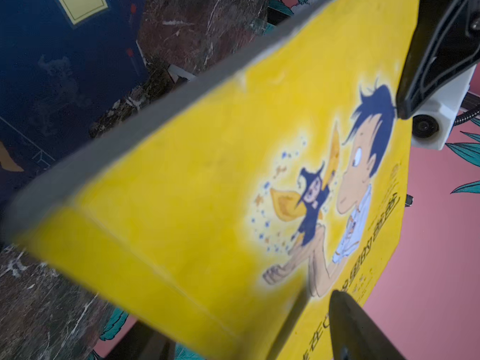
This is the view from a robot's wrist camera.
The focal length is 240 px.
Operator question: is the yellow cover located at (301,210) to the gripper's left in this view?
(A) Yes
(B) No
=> B
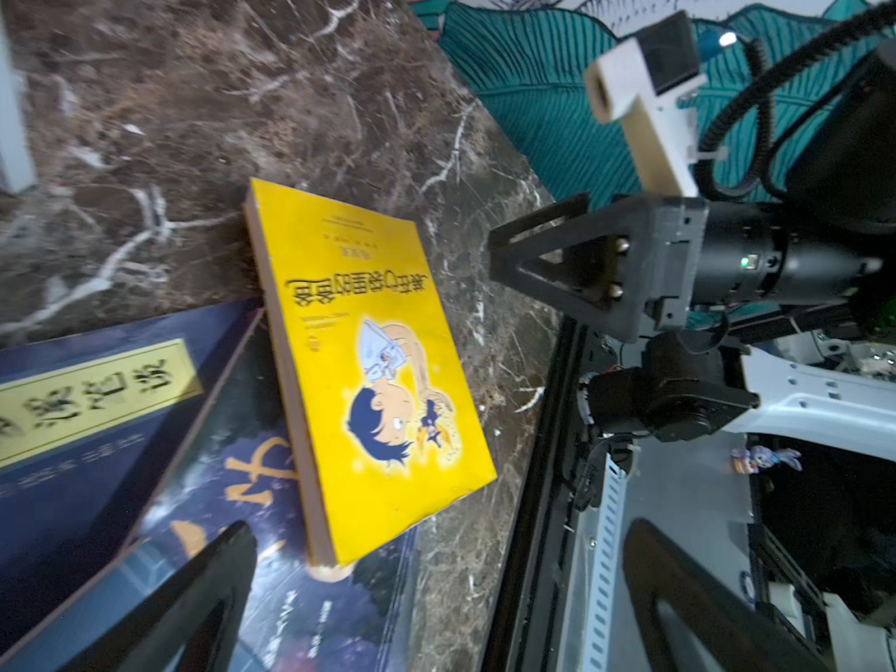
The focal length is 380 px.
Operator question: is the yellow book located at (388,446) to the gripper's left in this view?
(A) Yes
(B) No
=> A
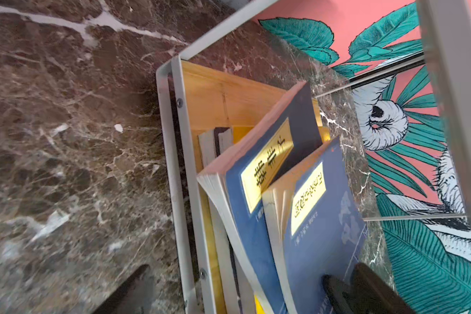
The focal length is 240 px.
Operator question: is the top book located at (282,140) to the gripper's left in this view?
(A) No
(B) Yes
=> A
